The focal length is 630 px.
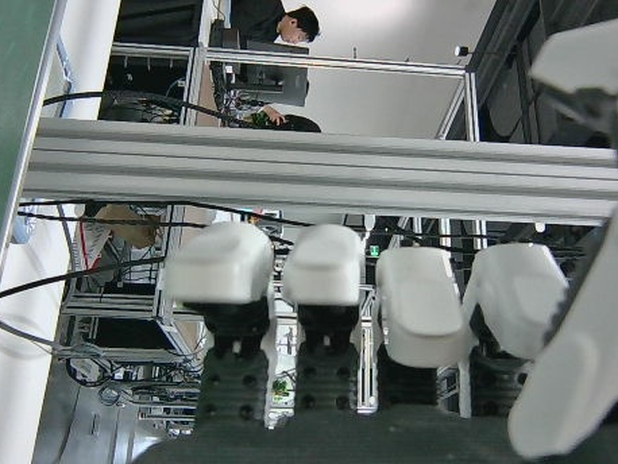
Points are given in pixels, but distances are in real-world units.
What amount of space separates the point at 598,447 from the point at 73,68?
1135 millimetres

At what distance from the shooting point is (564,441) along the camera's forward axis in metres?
0.137

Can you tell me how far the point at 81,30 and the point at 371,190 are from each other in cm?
85.1

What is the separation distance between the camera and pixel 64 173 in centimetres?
53.3

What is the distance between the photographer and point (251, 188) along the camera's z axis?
53.3 cm

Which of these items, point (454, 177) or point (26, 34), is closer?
point (26, 34)

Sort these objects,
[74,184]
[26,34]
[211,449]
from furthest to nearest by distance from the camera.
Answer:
1. [74,184]
2. [26,34]
3. [211,449]

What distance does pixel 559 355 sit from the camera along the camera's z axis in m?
0.144

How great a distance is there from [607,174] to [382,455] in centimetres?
43.3

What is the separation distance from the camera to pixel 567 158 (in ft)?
1.749

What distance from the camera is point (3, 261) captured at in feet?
1.099

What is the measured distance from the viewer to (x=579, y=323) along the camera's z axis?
0.145 meters

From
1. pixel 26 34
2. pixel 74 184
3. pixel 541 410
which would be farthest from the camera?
pixel 74 184

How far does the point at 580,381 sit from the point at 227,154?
42.9 centimetres

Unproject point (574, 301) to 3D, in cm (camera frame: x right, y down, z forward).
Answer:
(6.4, 1.7, 14.8)

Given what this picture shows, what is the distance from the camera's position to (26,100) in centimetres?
35.1

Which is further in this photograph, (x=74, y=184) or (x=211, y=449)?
(x=74, y=184)

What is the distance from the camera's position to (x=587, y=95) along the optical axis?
21.1 cm

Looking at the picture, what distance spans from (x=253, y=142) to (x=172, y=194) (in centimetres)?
8.2

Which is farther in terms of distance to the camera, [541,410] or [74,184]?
[74,184]

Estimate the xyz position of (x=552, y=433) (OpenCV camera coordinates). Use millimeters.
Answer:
(55, 46, 140)

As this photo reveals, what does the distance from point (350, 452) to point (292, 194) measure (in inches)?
14.08

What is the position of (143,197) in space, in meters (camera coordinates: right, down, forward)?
(-0.140, -0.029, 0.538)
